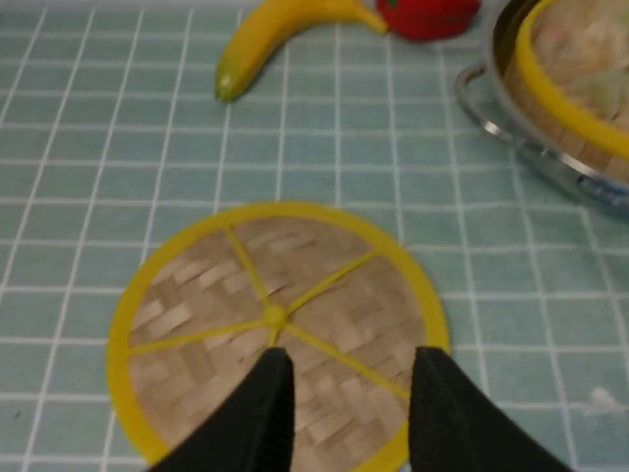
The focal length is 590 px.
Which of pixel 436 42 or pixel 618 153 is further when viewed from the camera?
pixel 436 42

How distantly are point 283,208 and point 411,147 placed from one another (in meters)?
0.13

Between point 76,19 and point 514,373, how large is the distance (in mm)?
509

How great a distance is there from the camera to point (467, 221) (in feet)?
1.46

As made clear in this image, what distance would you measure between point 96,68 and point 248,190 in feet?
0.66

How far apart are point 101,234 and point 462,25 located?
36.7 centimetres

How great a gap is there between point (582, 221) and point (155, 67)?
390 mm

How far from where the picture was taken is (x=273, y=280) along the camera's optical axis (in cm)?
38.7

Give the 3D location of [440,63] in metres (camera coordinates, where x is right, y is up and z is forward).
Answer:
(0.116, 0.159, 0.544)

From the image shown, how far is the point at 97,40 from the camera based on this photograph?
1.865ft

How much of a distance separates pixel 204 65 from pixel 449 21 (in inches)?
8.86

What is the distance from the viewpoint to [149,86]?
533mm

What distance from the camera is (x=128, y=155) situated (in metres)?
0.49

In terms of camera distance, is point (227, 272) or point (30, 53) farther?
point (30, 53)

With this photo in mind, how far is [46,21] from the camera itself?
58.4cm

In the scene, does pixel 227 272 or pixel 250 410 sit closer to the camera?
pixel 250 410

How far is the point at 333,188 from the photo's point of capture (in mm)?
467

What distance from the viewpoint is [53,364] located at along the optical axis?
395 mm

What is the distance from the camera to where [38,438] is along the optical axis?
36.9 cm

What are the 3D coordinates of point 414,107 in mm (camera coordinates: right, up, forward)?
(87, 112, 513)

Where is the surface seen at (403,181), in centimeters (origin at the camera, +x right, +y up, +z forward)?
(7.1, 4.3, 46.9)

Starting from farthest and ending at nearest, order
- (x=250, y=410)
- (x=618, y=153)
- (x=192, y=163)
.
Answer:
1. (x=192, y=163)
2. (x=618, y=153)
3. (x=250, y=410)

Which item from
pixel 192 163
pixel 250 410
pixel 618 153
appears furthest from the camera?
pixel 192 163
